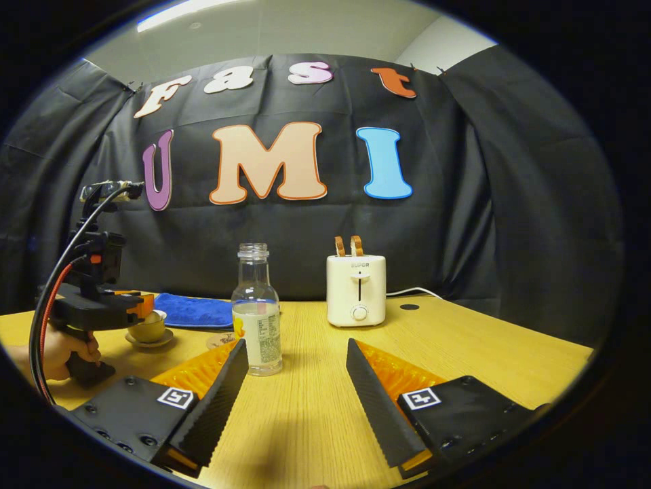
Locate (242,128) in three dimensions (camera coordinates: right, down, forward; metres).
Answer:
(-0.293, -0.491, 0.650)

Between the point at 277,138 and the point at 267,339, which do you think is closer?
the point at 267,339

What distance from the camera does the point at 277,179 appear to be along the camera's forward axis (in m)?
0.671

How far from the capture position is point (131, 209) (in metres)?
0.566

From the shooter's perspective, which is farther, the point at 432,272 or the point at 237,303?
the point at 432,272

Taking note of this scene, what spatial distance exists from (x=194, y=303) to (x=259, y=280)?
38.6 cm

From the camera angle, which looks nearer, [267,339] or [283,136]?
[267,339]

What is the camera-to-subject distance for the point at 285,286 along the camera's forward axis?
69.3cm

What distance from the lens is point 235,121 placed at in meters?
0.650

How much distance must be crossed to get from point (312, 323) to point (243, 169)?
1.934 ft

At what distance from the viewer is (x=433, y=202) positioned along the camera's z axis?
70.9cm

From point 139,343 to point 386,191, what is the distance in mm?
822

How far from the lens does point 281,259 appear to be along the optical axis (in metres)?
0.685

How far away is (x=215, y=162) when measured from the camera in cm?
64.7

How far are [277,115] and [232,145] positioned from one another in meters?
0.220

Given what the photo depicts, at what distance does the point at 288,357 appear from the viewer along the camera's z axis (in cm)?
31.8

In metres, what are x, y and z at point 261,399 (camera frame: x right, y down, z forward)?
(-0.072, 0.215, 0.192)

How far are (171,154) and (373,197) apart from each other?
80.4 cm

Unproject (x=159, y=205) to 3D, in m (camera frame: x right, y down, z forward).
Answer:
(-0.608, -0.171, 0.612)

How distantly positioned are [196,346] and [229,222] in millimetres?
474

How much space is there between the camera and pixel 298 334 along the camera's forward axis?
428 mm
